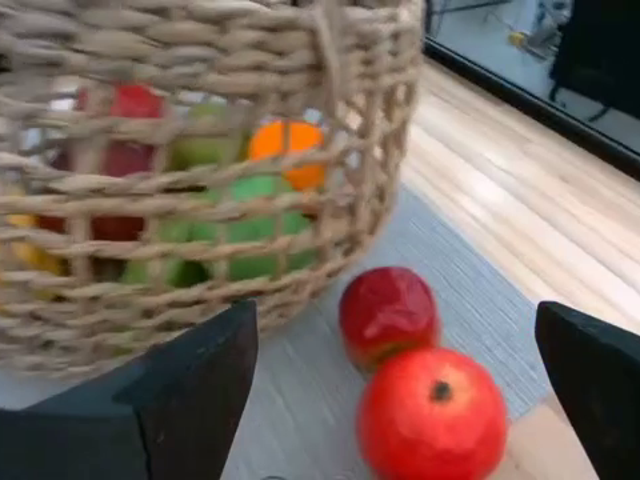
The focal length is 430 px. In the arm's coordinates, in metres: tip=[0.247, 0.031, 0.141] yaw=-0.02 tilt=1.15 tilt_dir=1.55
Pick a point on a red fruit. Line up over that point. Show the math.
Red fruit: at (434, 414)
Where the gripper would land: (386, 469)
Offset right in the image ≈ 0.021 m
Offset up in the image ≈ 0.019 m
Image right, in the arm's axes = (cos(yaw), sin(yaw)) = (cos(-0.02), sin(-0.02)) = (1.000, -0.020)
Image up, in the arm's axes = (-sin(yaw), cos(yaw)) = (0.020, 1.000)
Move = offset right × image right + offset up × image up = 0.021 × (1.000, -0.020) + 0.019 × (0.020, 1.000) = (0.021, 0.019) m
Goal = tip + move = (0.247, 0.031) + (0.021, 0.019) = (0.268, 0.050) m
Distance to move = √(0.021² + 0.019²) = 0.028 m
Lined up to begin with (within 0.02 m)? 0.028 ≥ 0.02, so no
